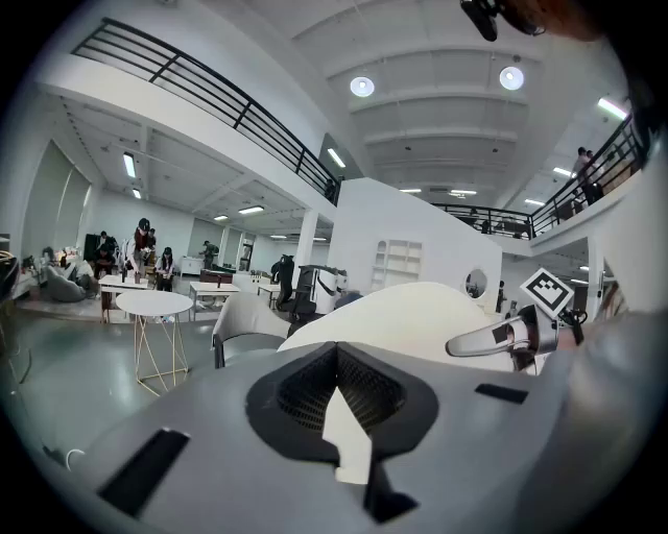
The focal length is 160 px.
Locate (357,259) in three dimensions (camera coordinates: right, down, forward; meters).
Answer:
(0.565, -0.160, 3.686)

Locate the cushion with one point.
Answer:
[69, 284]

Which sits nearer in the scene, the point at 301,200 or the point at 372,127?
the point at 301,200

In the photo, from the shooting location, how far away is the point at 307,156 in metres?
3.260

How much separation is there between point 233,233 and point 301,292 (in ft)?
15.326

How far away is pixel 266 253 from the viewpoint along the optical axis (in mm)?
5830

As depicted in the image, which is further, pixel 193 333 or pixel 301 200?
pixel 301 200

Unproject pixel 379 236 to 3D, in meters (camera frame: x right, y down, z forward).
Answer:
(1.053, -0.685, 3.500)

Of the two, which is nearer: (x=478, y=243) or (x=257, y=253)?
(x=478, y=243)

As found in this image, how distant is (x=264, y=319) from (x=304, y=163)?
3.412 meters

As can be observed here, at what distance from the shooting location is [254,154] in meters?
1.968

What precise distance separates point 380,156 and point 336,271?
5.629 metres

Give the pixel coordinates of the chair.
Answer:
(242, 334)

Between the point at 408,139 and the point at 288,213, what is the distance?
484.7 centimetres

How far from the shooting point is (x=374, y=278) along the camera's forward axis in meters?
3.435

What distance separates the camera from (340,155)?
4770 mm

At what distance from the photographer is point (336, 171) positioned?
5.681m

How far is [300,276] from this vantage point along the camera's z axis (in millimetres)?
2743

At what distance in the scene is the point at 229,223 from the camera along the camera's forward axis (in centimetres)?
496.9
